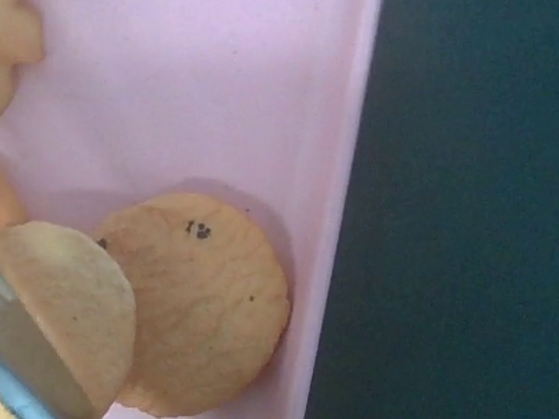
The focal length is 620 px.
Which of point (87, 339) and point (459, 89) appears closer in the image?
point (87, 339)

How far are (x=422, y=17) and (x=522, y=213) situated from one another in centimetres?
3.9

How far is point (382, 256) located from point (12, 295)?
6.5 cm

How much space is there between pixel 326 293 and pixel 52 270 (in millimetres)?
49

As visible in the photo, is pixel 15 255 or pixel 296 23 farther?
pixel 296 23

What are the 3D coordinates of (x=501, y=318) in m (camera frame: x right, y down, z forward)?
(0.039, 0.020, 0.116)

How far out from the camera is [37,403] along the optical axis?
8.0 centimetres

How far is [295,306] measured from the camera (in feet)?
0.377

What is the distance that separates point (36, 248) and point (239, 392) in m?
0.043

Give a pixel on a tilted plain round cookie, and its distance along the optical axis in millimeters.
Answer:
(60,306), 95 millimeters

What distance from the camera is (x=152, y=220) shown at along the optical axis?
4.22 inches

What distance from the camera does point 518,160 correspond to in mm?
117

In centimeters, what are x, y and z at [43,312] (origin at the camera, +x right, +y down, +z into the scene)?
(-3.7, 1.6, 9.4)

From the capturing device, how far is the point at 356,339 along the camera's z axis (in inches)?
4.52

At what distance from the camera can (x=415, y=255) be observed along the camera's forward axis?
0.116 m

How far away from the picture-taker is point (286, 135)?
11.6 cm

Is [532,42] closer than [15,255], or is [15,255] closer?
[15,255]

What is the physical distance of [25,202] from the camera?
0.116 metres
